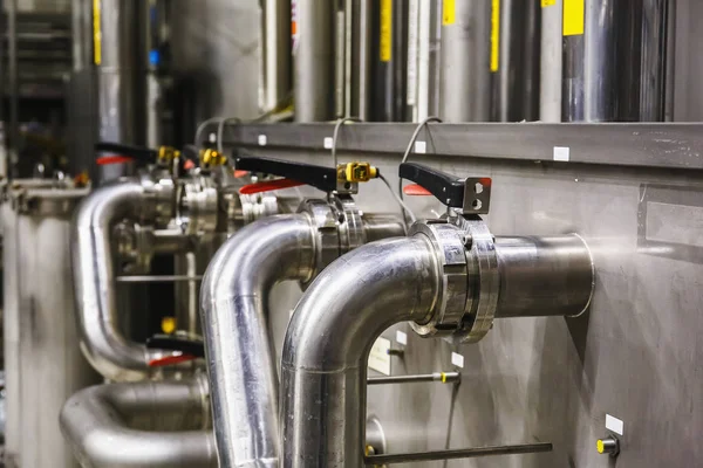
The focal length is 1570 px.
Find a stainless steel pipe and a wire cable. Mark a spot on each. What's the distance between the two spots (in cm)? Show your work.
Stainless steel pipe: pixel (384, 304), depth ≈ 150.2 cm
Wire cable: pixel (410, 146), depth ≈ 181.7 cm
Difference across the image ≈ 17.2 cm
Depth difference = 181.7 - 150.2 = 31.5 cm
Straight-line distance = √(difference across the image² + depth difference²) = √(17.2² + 31.5²) = 35.9 cm
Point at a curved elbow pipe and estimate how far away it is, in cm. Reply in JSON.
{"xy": [102, 281], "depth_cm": 236.8}
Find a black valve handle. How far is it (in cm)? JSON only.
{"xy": [291, 171], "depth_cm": 180.8}
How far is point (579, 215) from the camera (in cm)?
156.6
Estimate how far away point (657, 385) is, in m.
1.470
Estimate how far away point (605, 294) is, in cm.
154.3
